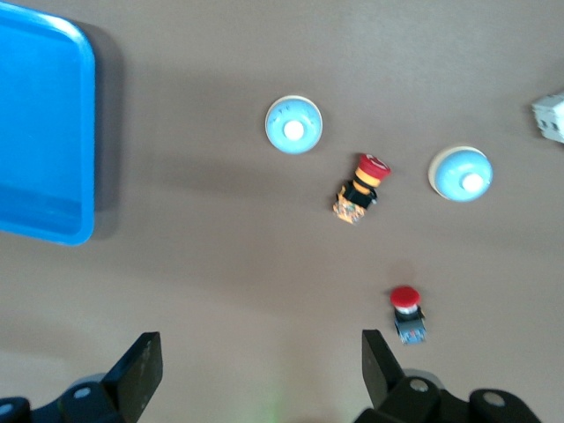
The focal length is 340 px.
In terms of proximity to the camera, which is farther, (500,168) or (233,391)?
(233,391)

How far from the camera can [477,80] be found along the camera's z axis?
0.360 m

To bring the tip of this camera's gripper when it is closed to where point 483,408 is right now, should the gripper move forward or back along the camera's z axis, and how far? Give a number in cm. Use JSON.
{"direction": "back", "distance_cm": 7.2}

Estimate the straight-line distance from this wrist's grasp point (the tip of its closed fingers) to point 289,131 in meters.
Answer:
0.239

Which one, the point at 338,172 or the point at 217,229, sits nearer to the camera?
the point at 338,172

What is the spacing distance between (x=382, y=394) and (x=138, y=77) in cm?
38.9

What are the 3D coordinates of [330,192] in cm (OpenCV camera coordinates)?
(5.8, -2.5, 42.0)

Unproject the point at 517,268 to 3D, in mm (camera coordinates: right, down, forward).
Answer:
(310, 73, 448)

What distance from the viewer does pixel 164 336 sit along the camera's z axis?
1.744ft

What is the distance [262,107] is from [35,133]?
27.5cm

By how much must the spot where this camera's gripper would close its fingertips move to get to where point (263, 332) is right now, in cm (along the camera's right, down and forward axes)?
(-2.1, 12.2, 35.3)

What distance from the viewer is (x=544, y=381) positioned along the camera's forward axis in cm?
52.4

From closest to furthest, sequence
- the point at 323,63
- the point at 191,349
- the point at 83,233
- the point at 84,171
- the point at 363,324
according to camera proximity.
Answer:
1. the point at 323,63
2. the point at 84,171
3. the point at 83,233
4. the point at 363,324
5. the point at 191,349

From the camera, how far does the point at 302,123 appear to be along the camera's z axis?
352mm

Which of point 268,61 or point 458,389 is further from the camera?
point 458,389

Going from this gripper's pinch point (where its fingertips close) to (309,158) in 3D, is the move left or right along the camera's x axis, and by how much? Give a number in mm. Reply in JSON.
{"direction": "right", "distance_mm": 41}

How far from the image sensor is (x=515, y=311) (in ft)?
1.560

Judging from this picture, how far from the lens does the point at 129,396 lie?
0.387 ft

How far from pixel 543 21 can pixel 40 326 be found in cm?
77.1

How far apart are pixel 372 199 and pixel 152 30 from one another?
0.301 m

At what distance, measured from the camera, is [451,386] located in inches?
21.27

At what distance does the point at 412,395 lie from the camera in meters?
0.100

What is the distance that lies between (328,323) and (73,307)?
389mm

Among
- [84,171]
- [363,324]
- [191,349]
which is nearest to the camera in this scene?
[84,171]

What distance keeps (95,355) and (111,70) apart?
0.450 metres

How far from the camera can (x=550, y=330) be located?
0.485 meters

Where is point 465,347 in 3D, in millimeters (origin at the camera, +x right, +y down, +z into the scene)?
(272, 202, 506)
